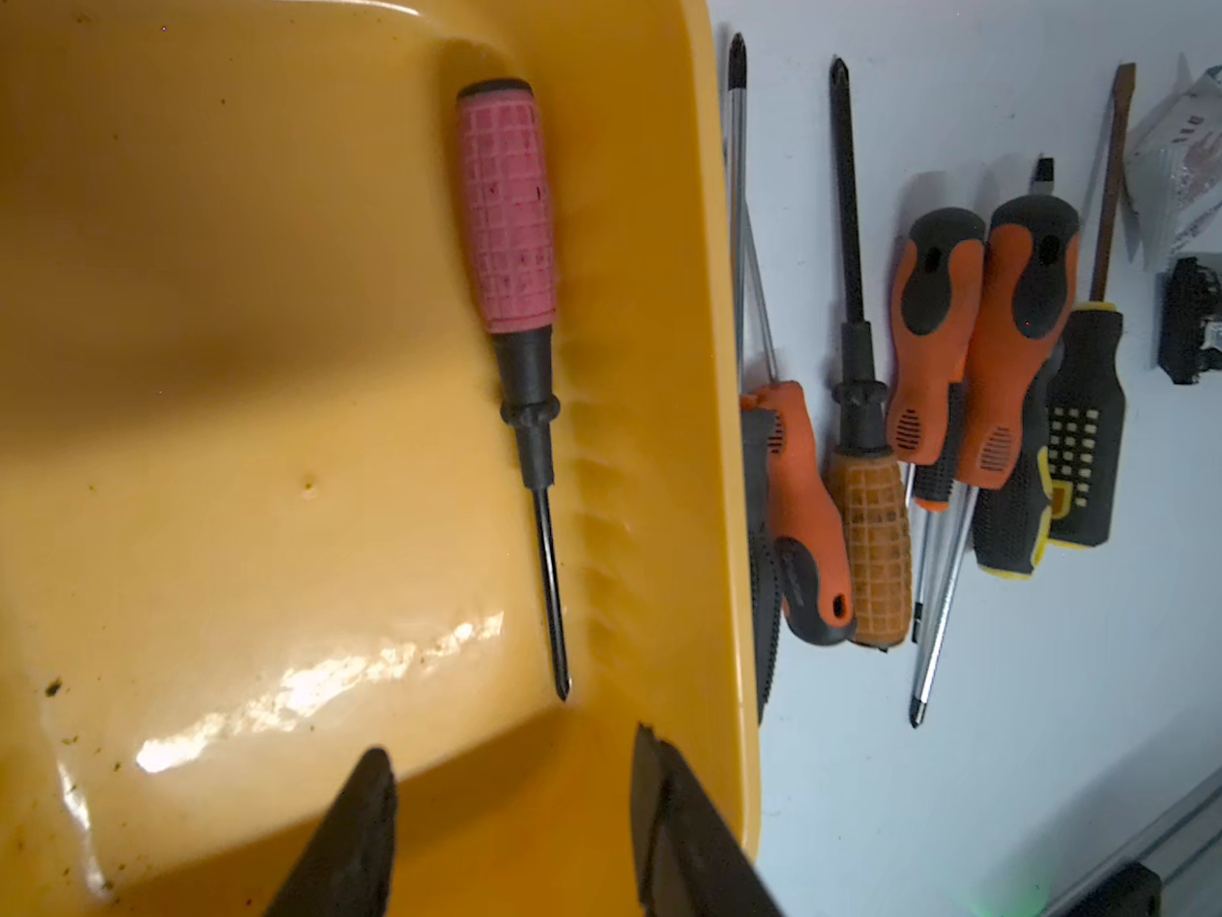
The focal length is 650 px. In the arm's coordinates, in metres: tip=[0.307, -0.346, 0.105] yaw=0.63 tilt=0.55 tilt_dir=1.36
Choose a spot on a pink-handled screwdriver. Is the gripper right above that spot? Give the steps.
Pink-handled screwdriver: at (496, 110)
Where the gripper would land: (381, 574)
Gap right in the picture: about 0.025 m
Gap up in the picture: about 0.107 m
Picture right, in the arm's axes = (cos(yaw), sin(yaw)) = (cos(0.63), sin(0.63)) = (0.808, 0.589)
Picture up, in the arm's axes = (-sin(yaw), cos(yaw)) = (-0.589, 0.808)
Move = gap right * picture right + gap up * picture up = 0.025 * (0.808, 0.589) + 0.107 * (-0.589, 0.808) = (-0.043, 0.101) m
Goal = tip + move = (0.307, -0.346) + (-0.043, 0.101) = (0.264, -0.245) m
Length of the move = sqrt((-0.043)^2 + 0.101^2) = 0.110 m
Lined up (within 0.02 m)? 0.110 >= 0.02, so no
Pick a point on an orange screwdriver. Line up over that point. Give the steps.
Orange screwdriver: at (1032, 259)
Where the gripper would land: (381, 574)
Gap right in the picture: about 0.225 m
Gap up in the picture: about 0.081 m
Picture right, in the arm's axes = (cos(yaw), sin(yaw)) = (cos(0.63), sin(0.63)) = (0.808, 0.589)
Picture up, in the arm's axes = (-sin(yaw), cos(yaw)) = (-0.589, 0.808)
Move = gap right * picture right + gap up * picture up = 0.225 * (0.808, 0.589) + 0.081 * (-0.589, 0.808) = (0.134, 0.198) m
Goal = tip + move = (0.307, -0.346) + (0.134, 0.198) = (0.441, -0.148) m
Length of the move = sqrt(0.134^2 + 0.198^2) = 0.239 m
Already lined up (within 0.02 m)? 0.239 >= 0.02, so no
